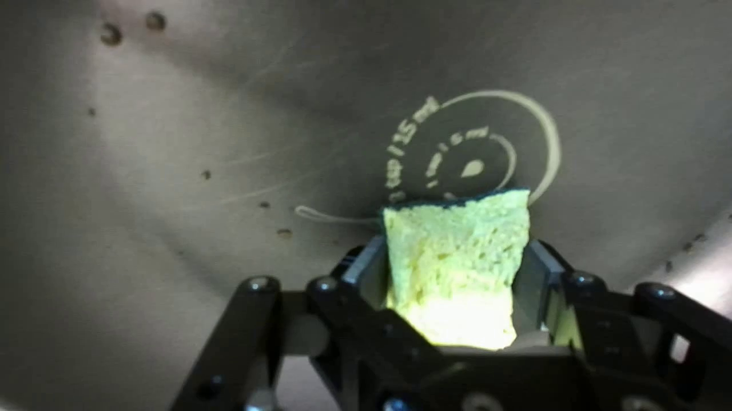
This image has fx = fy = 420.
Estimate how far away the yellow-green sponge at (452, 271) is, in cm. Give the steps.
Real span ≈ 4.6 cm
Endpoints: (390, 274), (518, 269)
Span in the image = √((518 - 390)² + (274 - 269)²) = 128 px
Distance from the camera = focal length · real span / span in the image = 420 · 4.6 / 128 = 15.1 cm
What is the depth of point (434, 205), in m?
0.146
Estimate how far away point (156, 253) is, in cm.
16.0
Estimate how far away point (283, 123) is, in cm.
13.1
